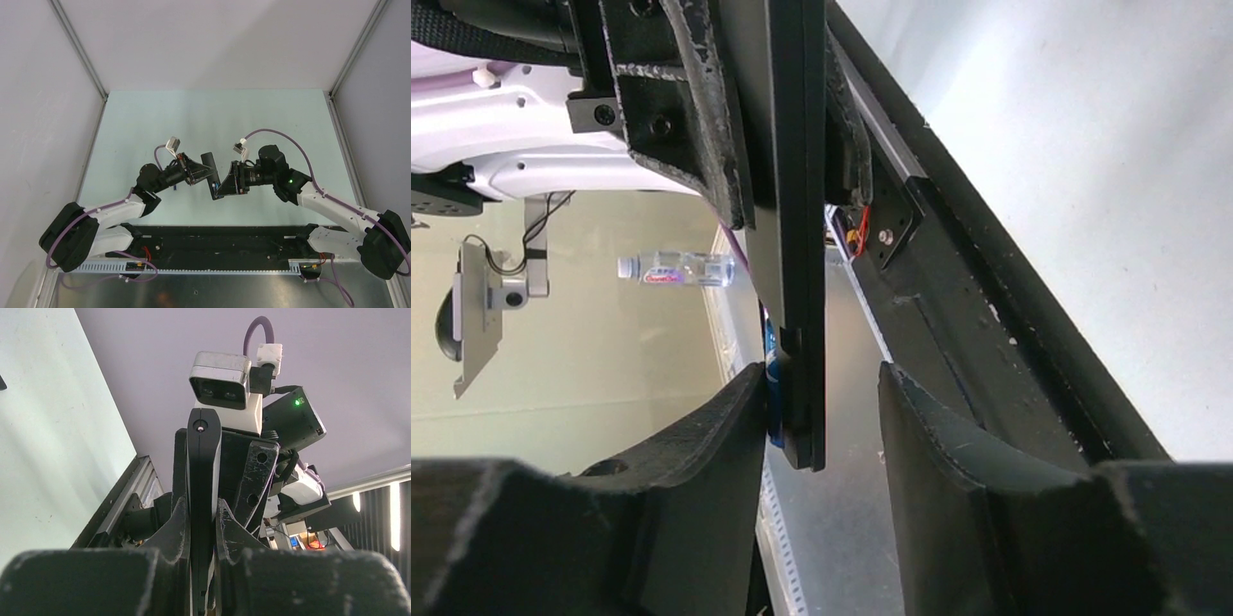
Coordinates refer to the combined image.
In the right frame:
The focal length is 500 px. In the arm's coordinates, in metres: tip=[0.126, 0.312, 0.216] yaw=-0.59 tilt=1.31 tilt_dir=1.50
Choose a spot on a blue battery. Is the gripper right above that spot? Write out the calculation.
Blue battery: pixel (773, 375)
Going straight down, the gripper lands at: (1188, 363)
Error right in the picture ≈ 0.017 m, after correcting for the viewing angle (in raw pixels, the point is left of the landing spot)
Error up in the picture ≈ -0.002 m
Picture right, in the arm's axes = (cos(yaw), sin(yaw)) = (cos(-0.59), sin(-0.59)) = (0.831, -0.556)
Picture up, in the arm's axes = (-sin(yaw), cos(yaw)) = (0.556, 0.831)
Move = error right × picture right + error up × picture up = 0.017 × (0.831, -0.556) + (-0.002) × (0.556, 0.831) = (0.013, -0.011) m
Target = tip + move = (0.126, 0.312) + (0.013, -0.011) = (0.139, 0.301) m
Length of the move = √(0.013² + (-0.011)²) = 0.017 m
Lined up (within 0.02 m)? 0.017 < 0.02, so yes
